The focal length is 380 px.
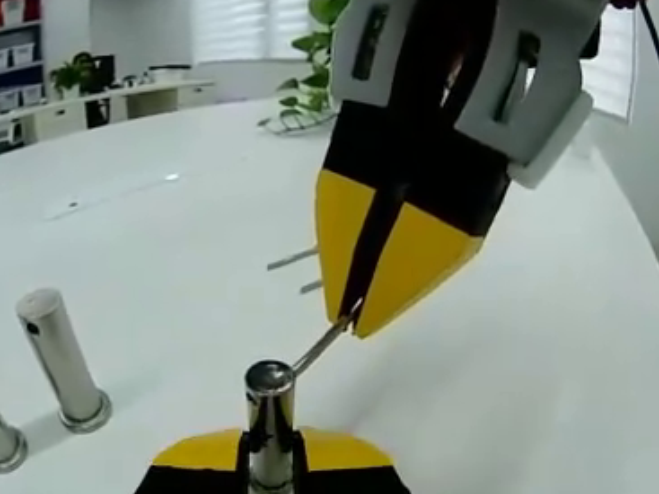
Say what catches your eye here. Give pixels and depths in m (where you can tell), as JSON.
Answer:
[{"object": "upright metal pin", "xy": [272, 419], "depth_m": 0.099}, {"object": "cotter pin", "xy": [318, 349]}]

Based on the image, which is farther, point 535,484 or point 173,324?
point 173,324

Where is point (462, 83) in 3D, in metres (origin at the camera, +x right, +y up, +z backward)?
(0.036, 0.042, -0.090)

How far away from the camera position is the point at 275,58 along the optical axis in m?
3.032

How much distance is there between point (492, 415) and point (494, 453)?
0.022m

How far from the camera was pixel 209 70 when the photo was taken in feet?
11.740

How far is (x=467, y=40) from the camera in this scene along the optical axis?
9.2cm

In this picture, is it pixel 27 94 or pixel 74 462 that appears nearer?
pixel 74 462

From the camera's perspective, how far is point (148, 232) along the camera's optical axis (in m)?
0.301

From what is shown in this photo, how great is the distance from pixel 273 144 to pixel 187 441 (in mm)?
584

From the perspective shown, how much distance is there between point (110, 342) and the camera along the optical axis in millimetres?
180

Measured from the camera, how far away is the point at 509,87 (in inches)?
3.23

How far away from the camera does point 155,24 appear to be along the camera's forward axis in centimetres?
393.2

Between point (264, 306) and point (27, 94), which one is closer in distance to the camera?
point (264, 306)

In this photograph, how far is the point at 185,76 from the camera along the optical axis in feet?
11.229

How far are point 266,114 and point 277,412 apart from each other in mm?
951

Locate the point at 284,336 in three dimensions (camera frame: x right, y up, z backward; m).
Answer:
(-0.024, -0.049, -0.203)

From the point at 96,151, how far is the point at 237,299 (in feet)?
1.779
